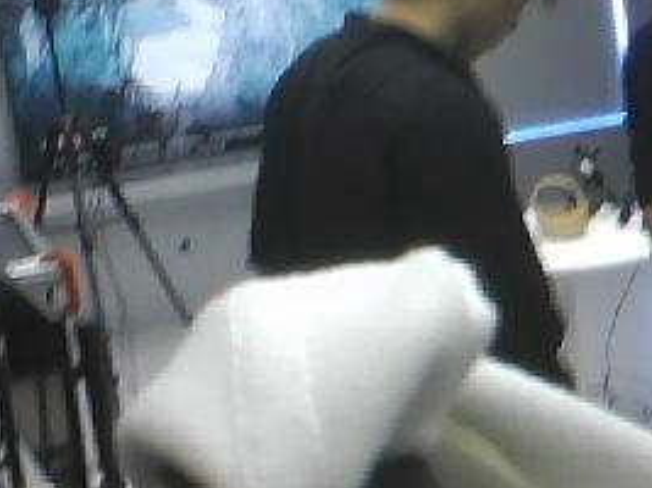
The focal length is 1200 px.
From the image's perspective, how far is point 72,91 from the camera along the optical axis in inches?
138.43

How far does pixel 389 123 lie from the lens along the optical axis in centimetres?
94.0

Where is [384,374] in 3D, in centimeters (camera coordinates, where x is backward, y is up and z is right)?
(-9.8, -1.0, 0.5)

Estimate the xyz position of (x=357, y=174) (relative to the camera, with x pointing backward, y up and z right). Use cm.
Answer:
(-94.9, 5.5, 2.5)

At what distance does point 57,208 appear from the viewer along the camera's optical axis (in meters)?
3.544

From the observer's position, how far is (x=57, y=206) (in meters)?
3.540

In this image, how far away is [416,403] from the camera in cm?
10.0

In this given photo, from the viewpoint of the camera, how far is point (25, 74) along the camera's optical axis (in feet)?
11.450

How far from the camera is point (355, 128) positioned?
95.5cm

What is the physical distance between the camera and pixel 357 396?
0.096m

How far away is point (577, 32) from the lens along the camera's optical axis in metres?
4.012
